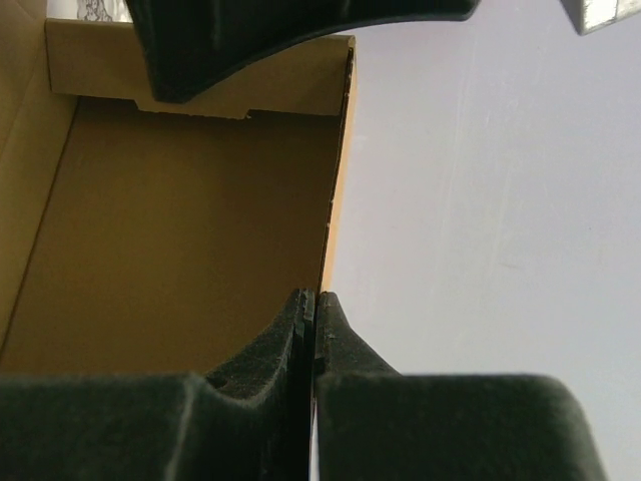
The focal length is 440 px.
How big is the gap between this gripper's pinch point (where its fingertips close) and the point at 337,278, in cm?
43.0

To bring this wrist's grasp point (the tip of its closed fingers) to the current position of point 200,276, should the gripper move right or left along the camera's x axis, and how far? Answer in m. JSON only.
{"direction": "left", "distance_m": 0.050}

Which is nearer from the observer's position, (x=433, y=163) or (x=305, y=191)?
(x=305, y=191)

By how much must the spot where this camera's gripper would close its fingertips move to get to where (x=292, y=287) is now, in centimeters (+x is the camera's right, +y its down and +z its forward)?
(-1.0, 0.0, 3.1)

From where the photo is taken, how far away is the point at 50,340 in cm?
18.3

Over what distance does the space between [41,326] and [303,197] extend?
12.3 centimetres

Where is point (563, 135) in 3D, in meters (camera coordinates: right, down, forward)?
(0.285, -0.123, 0.499)

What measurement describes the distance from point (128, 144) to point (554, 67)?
48.6 cm

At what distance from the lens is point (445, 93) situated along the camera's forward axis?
518mm

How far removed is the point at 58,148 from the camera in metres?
0.197

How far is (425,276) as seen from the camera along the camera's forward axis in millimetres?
555

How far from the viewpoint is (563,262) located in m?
0.519

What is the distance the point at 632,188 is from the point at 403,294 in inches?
11.65

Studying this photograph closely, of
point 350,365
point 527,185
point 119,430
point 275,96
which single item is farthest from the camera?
point 527,185

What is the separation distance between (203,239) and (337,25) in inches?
4.02

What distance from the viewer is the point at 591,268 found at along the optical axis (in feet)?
1.685

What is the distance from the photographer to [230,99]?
0.184m

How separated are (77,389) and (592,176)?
582 mm

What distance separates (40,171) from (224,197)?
0.080 metres

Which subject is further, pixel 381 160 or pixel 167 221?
pixel 381 160

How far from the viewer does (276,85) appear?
0.586 ft

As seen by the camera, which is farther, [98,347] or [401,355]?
[401,355]

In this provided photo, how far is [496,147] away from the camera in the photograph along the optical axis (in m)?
0.516

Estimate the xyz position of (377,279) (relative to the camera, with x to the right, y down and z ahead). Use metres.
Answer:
(0.074, 0.050, 0.568)

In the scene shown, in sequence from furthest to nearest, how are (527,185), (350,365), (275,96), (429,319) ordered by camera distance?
(429,319), (527,185), (275,96), (350,365)

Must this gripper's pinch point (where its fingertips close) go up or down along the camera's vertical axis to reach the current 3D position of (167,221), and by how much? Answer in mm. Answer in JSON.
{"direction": "up", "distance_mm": 28}

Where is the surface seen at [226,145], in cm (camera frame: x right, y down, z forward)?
(-4.2, -4.2, 19.6)
